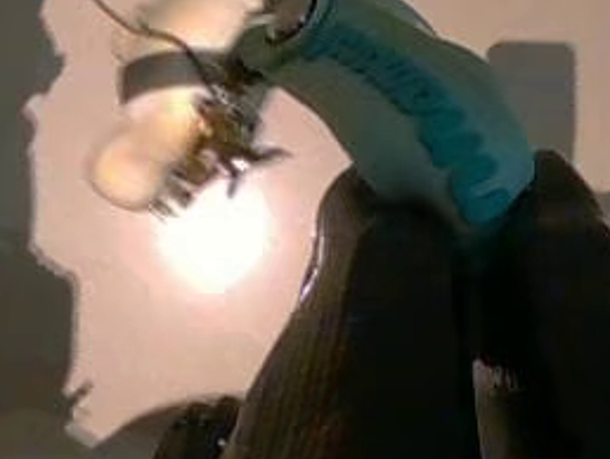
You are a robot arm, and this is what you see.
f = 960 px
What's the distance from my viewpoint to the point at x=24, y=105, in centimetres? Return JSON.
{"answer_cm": 65.5}
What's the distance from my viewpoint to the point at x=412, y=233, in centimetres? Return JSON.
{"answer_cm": 7.1}
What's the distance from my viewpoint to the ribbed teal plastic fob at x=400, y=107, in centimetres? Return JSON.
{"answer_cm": 7.6}
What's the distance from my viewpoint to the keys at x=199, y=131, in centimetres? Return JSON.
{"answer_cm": 61.6}
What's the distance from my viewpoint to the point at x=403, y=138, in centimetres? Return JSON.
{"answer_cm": 7.6}
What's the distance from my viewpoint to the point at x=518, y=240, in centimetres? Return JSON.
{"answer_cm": 7.0}
